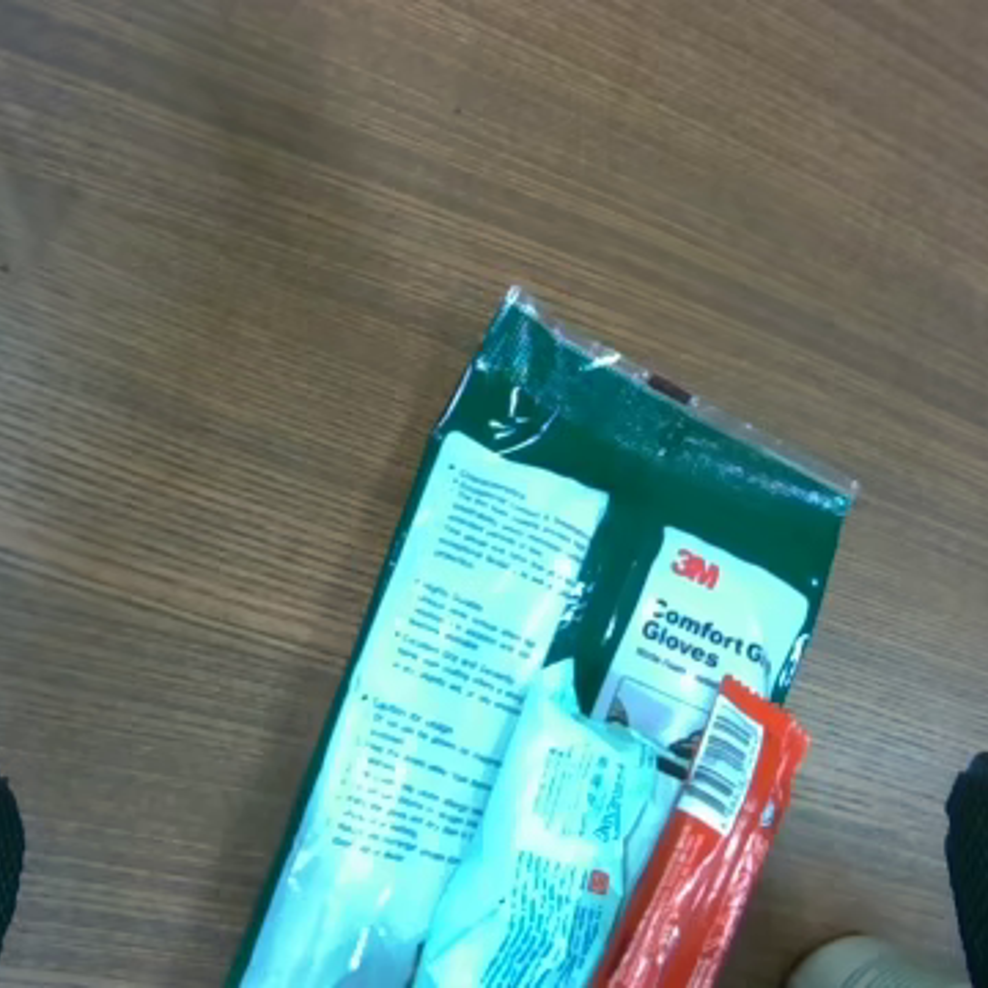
### In the left-right direction, how far is the packet at <613, 544> from the fingers, in millimetres?
right 38

### how far do I still have to push forward to be even with the packet at <613, 544>
(in millimetres) Digits only.
158

